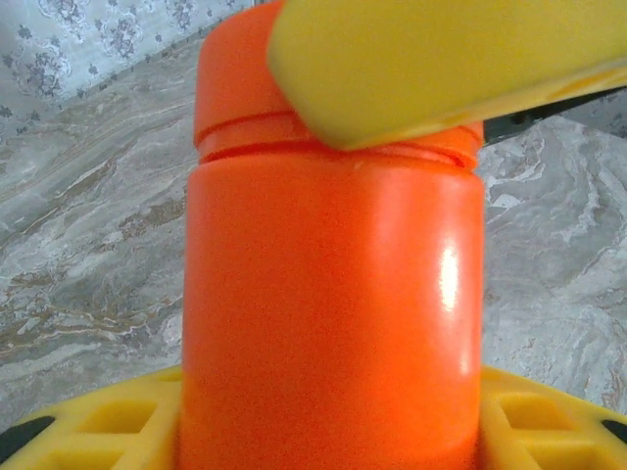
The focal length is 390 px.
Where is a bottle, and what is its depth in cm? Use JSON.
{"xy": [331, 317], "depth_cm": 5.2}
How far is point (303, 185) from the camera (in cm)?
5.1
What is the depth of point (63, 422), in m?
0.060
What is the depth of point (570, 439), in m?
0.057
